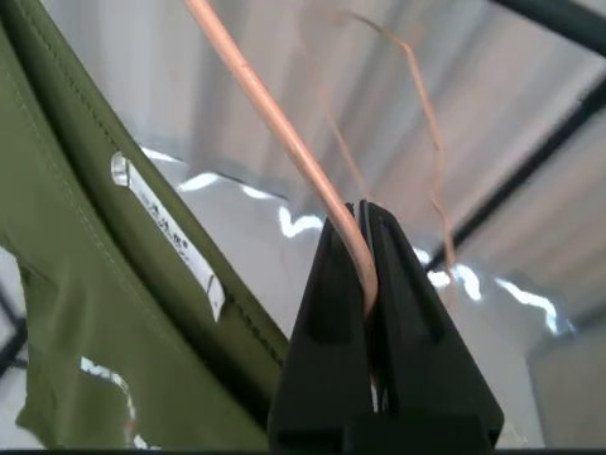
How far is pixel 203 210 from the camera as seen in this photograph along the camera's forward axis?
1.46 metres

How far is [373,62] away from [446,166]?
39.9cm

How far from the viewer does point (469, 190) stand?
1.28 meters

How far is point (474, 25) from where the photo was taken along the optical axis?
0.90 meters

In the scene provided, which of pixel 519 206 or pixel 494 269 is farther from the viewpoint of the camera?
pixel 494 269

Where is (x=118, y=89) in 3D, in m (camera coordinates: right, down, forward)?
(-0.607, -0.456, 1.369)

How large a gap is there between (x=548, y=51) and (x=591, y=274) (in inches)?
34.58

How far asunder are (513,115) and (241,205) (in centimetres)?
93.7

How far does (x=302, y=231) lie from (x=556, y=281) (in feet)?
3.17

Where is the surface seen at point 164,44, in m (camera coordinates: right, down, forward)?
(-0.395, -0.525, 1.189)

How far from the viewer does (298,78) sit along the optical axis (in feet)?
3.79

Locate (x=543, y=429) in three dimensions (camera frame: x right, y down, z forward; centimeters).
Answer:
(82.8, 69.3, 135.3)

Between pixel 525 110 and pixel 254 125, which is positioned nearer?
pixel 525 110

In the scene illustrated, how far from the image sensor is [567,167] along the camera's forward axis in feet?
3.64

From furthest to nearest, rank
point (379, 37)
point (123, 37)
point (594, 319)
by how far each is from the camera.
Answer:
point (594, 319) > point (123, 37) > point (379, 37)

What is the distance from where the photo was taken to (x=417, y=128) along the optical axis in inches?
44.80

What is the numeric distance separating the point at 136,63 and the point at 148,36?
0.12m

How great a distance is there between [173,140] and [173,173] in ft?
0.38

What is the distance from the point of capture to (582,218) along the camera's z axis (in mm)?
1220

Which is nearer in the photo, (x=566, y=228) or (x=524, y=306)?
(x=566, y=228)

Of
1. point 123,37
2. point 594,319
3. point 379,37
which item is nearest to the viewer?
point 379,37

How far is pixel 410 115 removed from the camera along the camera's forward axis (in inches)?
43.73

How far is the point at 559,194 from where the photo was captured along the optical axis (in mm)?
1180
